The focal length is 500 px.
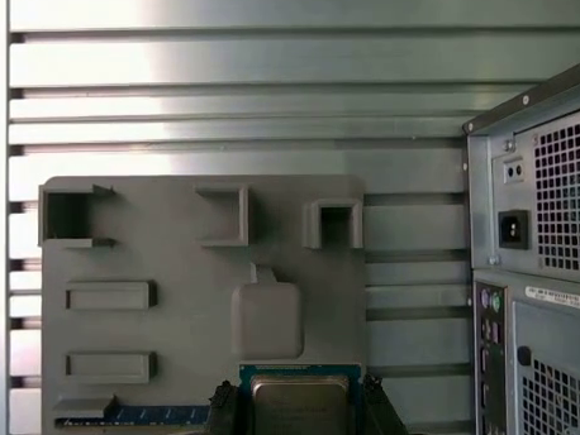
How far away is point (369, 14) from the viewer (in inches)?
14.00

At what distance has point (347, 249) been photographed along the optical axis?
1.127 feet

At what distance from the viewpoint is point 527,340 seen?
277 mm

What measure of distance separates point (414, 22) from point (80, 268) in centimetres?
29.0

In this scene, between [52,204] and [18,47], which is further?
[18,47]

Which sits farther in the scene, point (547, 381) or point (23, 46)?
point (23, 46)

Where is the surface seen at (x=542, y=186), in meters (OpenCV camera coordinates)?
(0.142, -0.017, 0.284)

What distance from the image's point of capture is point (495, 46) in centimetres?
36.1

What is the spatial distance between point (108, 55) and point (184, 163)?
0.094 metres

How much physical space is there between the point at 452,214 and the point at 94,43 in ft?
0.917

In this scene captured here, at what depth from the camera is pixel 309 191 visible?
344 mm

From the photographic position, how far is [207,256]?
337 mm

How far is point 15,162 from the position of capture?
1.109 feet

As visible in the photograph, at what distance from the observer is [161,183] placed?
337 millimetres

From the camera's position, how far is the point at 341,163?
0.352m

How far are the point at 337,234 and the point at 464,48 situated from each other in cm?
16.4

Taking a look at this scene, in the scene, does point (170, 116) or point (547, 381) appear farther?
point (170, 116)

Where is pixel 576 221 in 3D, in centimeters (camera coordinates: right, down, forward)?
(14.3, 0.2, 25.4)

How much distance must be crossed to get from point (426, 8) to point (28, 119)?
0.961 feet

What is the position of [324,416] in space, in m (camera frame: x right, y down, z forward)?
(0.010, 0.060, 0.151)

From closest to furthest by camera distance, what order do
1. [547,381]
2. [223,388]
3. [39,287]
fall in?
[223,388], [547,381], [39,287]

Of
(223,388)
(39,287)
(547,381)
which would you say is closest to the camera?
(223,388)

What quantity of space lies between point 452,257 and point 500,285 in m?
0.053
